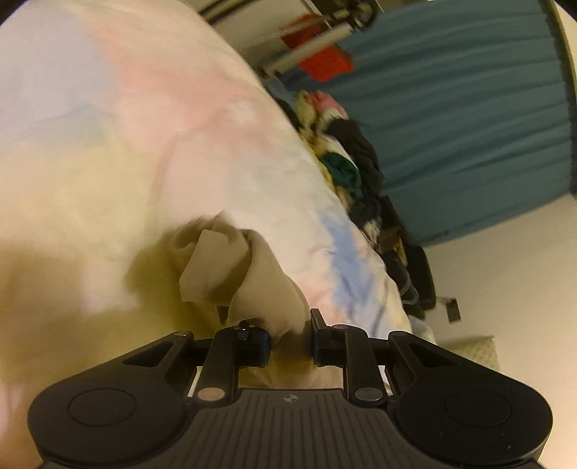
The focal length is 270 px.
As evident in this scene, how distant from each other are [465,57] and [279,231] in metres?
1.59

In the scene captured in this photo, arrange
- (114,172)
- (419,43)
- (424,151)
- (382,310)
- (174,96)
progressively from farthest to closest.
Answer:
(424,151), (419,43), (382,310), (174,96), (114,172)

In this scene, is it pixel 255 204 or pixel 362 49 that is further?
pixel 362 49

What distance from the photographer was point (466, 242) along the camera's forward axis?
1890 millimetres

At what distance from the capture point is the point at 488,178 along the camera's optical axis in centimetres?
153.9

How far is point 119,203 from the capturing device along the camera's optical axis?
20.4 cm

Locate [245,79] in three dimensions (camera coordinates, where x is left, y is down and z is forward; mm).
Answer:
(94, -340, 450)

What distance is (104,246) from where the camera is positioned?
18.3cm

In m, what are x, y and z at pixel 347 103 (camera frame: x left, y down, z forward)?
(-0.323, -0.872, 1.394)

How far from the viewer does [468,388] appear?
0.176 feet

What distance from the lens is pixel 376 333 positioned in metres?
0.66

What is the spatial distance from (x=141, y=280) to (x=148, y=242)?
37 millimetres

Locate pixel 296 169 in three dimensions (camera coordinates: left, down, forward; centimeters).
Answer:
(-0.8, -17.2, 54.8)

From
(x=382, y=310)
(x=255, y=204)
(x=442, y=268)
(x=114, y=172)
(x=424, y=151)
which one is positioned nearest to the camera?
(x=114, y=172)

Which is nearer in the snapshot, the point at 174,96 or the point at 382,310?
the point at 174,96

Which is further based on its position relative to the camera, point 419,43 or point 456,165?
point 456,165

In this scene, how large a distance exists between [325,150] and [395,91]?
25.58 inches

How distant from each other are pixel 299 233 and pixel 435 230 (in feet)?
6.24

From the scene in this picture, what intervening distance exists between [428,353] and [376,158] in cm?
137.5

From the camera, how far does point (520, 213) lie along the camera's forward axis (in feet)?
5.42

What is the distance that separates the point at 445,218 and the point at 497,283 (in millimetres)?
658

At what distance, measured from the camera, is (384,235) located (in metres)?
1.69

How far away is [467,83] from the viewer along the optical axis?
3.663 feet
